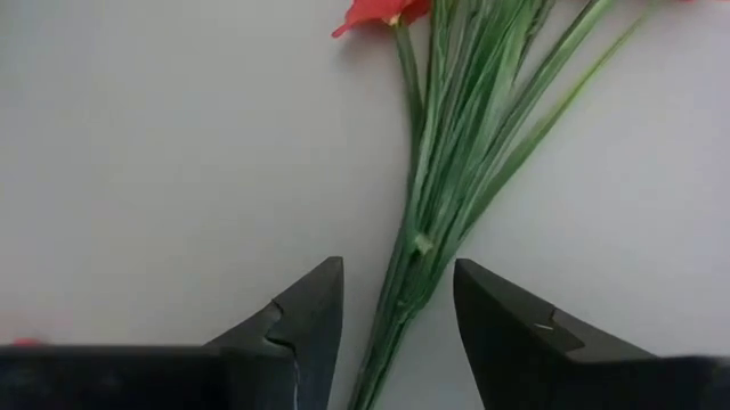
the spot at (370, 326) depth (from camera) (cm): 12.5
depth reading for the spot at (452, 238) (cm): 11.8
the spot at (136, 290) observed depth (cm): 13.3
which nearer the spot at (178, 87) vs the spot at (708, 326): spot at (708, 326)
